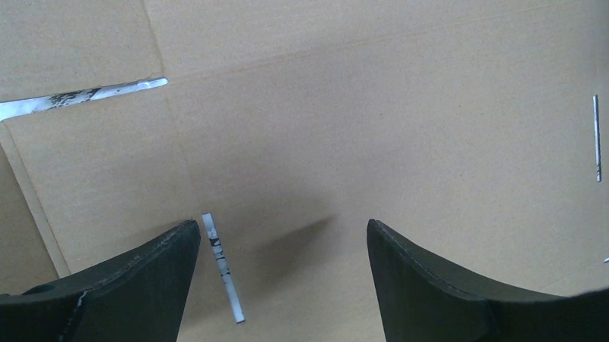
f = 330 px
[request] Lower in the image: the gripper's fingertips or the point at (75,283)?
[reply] the point at (75,283)
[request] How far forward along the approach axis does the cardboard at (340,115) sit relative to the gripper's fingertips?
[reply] 5.3 cm
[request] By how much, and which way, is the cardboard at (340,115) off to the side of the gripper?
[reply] right 2.9 cm
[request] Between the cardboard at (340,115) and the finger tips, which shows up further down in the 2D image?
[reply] the finger tips
